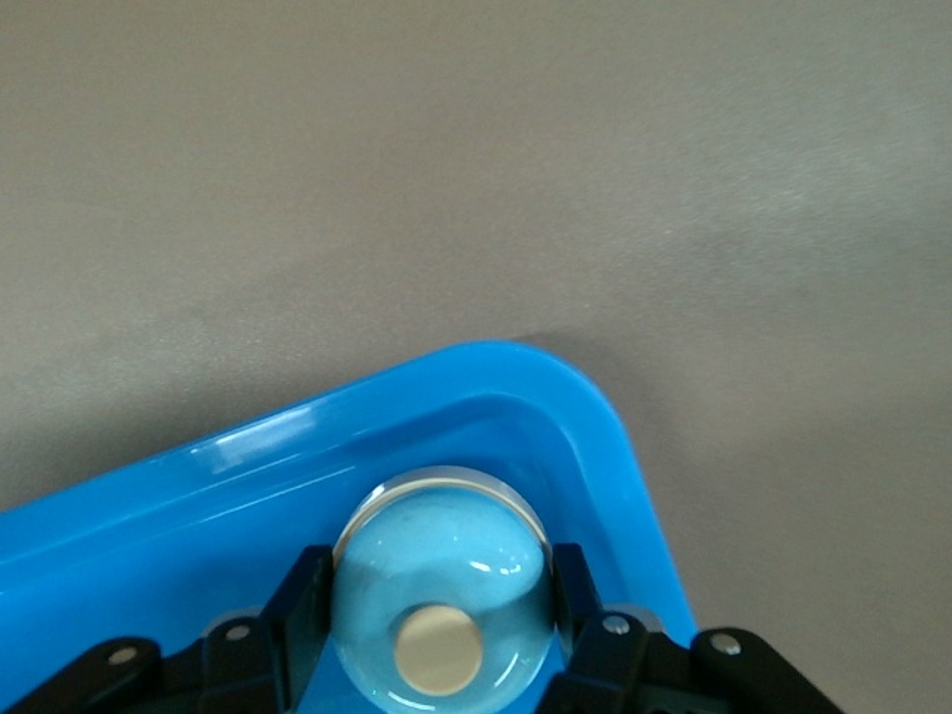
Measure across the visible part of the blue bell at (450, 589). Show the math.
Real span ≈ 5.4 cm
Opposite edges: (333, 589), (551, 589)
Span in the image = 551 - 333 = 218 px
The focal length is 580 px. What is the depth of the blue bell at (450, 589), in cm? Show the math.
Distance from the camera = focal length * real span / span in the image = 580 * 5.4 / 218 = 14.4 cm
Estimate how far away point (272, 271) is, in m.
0.182
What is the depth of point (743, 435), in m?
0.174
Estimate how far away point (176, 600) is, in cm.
18.8
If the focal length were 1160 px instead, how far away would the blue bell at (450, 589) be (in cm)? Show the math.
Distance from the camera = focal length * real span / span in the image = 1160 * 5.4 / 218 = 28.7 cm
